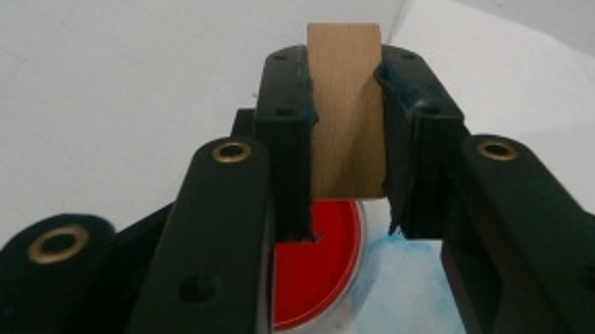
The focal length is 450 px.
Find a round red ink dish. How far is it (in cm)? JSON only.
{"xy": [316, 264], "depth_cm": 17.8}
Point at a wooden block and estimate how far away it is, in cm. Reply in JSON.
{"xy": [343, 44], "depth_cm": 10.4}
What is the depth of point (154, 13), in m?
0.263
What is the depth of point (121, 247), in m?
0.065
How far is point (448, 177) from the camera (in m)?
0.084
